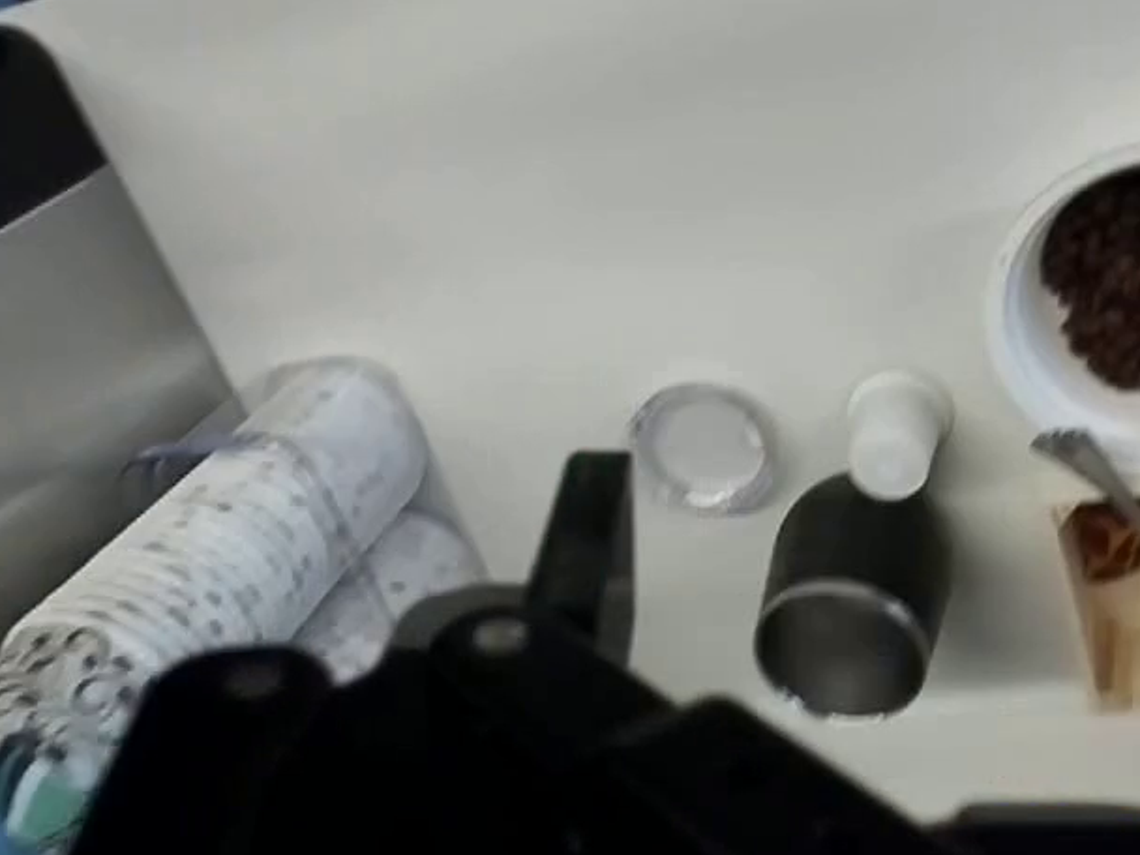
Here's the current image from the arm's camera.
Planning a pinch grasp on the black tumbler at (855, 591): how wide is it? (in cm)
About 7.6cm
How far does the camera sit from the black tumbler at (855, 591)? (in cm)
About 58.9cm
